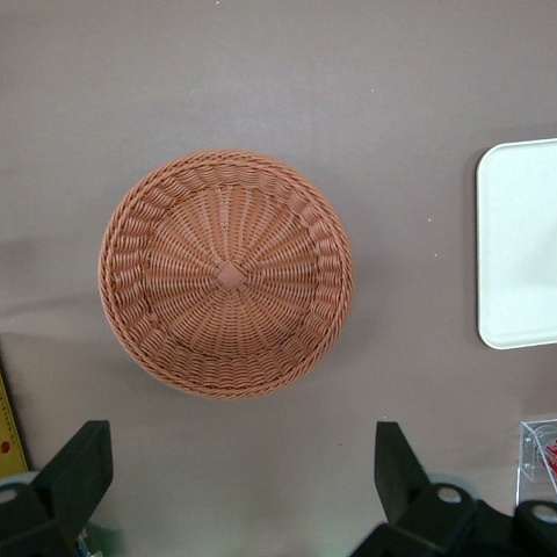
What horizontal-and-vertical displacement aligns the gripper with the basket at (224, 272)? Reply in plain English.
Shift it 5.5 centimetres to the left and 0.1 centimetres up.

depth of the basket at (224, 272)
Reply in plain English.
Close to 56.1 centimetres.

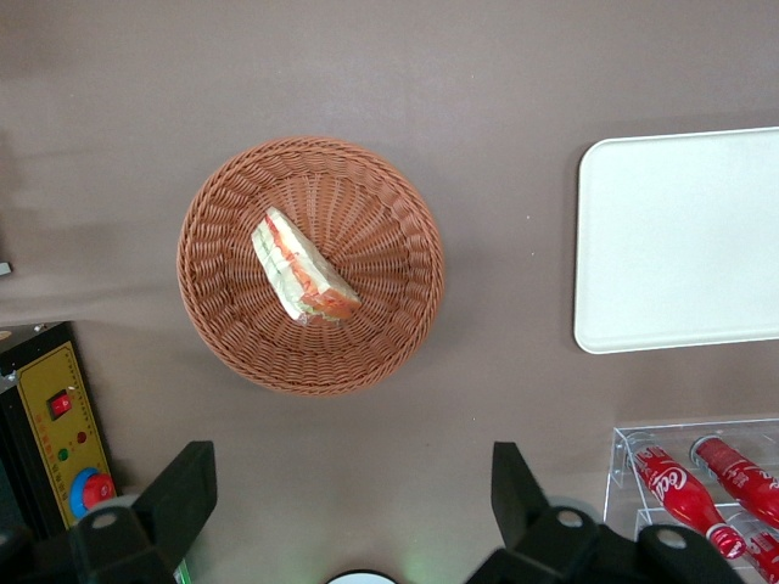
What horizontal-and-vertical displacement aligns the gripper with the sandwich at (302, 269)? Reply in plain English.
Shift it 7.6 centimetres to the left and 2.9 centimetres up.

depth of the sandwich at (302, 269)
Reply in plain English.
Close to 46.8 centimetres.

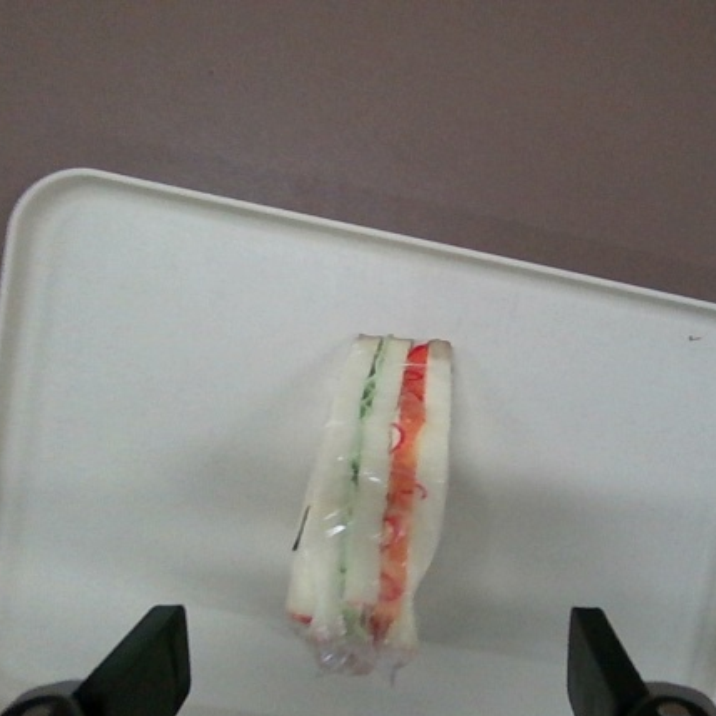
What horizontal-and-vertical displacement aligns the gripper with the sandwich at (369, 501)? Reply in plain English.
Shift it 1.1 centimetres to the left and 0.2 centimetres up.

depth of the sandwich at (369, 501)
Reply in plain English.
Close to 25.1 centimetres.

